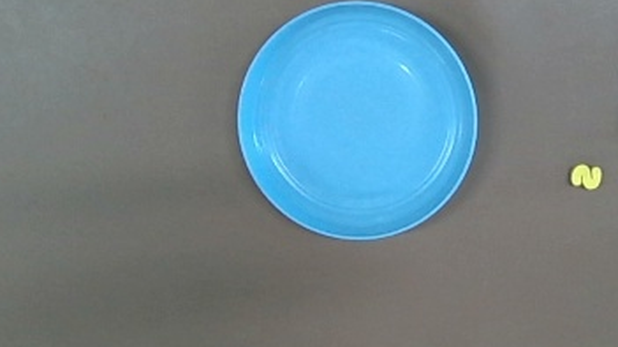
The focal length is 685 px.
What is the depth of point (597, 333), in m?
0.598
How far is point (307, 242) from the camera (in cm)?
59.6
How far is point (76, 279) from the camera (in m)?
0.604
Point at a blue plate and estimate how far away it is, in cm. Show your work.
Location: (360, 122)
Edge pixels: (273, 35), (443, 205)
Apparent size = sqrt((443 - 273)^2 + (205 - 35)^2) = 240 px
True size: about 19.9 cm
Distance = focal length * true size / apparent size = 685 * 19.9 / 240 = 56.8 cm
